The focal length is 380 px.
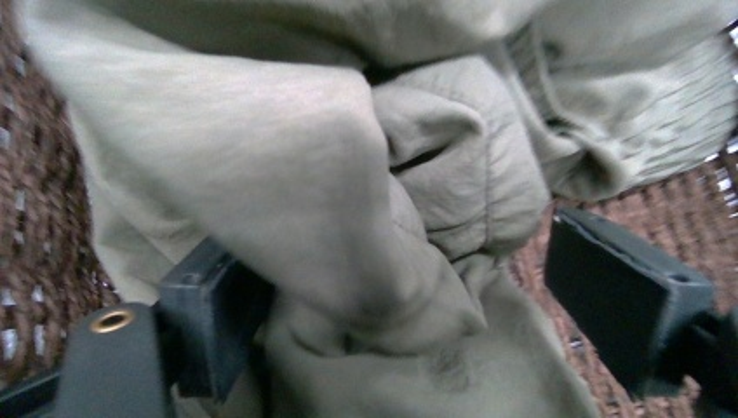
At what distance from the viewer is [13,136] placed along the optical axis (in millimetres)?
103

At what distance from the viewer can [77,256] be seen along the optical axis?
0.404ft

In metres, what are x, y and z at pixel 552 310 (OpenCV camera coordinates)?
(0.069, 0.038, 0.141)

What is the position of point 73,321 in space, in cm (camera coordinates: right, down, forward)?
(-9.0, 3.4, 11.3)

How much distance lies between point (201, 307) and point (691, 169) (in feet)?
0.657

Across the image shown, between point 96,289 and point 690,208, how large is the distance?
0.236 meters

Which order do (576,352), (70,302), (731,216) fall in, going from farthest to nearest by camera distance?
(731,216), (576,352), (70,302)

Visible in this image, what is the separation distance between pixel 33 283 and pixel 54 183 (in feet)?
0.110

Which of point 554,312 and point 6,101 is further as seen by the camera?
point 554,312

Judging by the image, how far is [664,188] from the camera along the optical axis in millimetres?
163

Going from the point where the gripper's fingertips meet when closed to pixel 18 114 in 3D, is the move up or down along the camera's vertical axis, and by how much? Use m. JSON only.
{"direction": "up", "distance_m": 0.034}

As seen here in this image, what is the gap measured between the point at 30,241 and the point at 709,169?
0.251 m

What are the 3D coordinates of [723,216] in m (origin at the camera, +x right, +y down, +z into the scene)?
(0.151, 0.003, 0.160)

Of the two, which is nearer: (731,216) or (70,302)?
(70,302)

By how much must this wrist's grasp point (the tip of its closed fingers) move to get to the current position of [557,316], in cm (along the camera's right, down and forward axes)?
(6.1, 3.2, 2.7)

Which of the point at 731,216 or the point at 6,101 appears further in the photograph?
the point at 731,216

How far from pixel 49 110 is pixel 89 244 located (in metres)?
0.046

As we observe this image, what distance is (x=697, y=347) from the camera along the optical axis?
0.063 m

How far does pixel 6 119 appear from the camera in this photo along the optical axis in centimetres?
10.3

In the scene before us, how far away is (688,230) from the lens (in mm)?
159

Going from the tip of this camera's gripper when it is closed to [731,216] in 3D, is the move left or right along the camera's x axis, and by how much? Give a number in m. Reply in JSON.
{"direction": "right", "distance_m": 0.145}

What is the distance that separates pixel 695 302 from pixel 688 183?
0.134 meters

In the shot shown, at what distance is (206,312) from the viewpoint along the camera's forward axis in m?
0.064

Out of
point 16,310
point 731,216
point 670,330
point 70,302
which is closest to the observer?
point 670,330

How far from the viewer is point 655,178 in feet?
0.523

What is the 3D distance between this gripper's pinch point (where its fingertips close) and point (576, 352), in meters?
0.083

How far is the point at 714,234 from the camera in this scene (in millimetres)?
158
